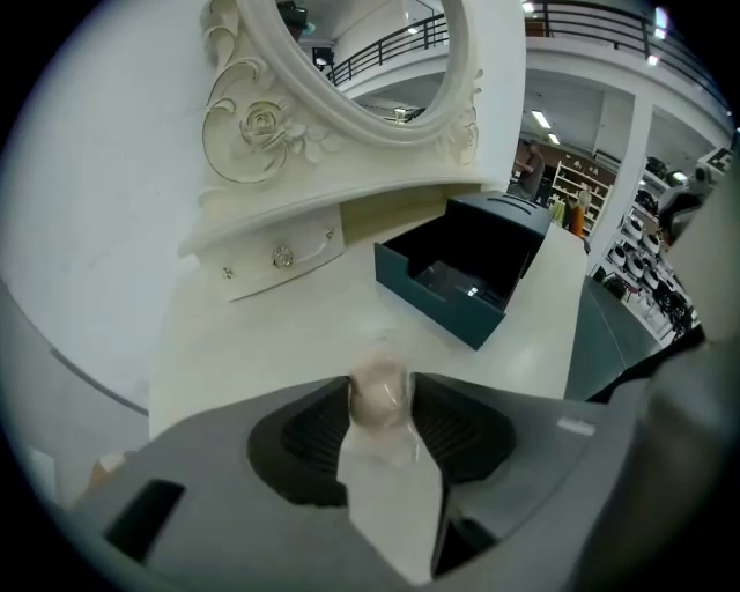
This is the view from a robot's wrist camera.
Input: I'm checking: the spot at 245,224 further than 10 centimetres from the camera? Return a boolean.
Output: True
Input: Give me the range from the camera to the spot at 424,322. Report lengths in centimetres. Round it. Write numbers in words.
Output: Seventeen centimetres.
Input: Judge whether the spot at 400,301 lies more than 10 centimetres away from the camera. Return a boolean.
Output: True
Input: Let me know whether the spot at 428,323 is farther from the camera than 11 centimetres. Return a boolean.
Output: True
